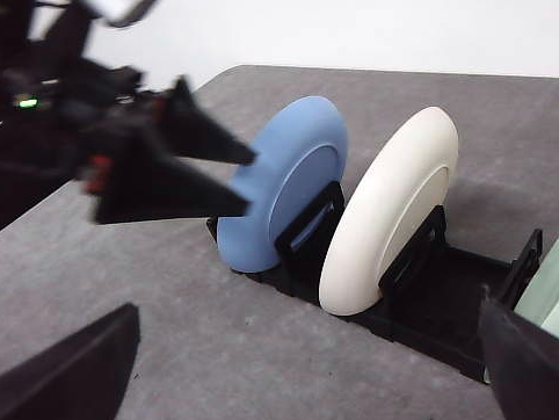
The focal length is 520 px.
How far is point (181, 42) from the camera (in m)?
1.206
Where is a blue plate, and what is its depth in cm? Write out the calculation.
Pixel: (298, 147)
Edges: (223, 259), (335, 108)
Apparent span = √((335 − 223)² + (259 − 108)²) = 188 px
Physical span ≈ 18.5 cm
Distance = focal length × physical span / apparent span = 520 × 18.5 / 188 = 51.2 cm
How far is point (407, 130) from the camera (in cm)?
40.4
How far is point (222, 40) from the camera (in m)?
1.122
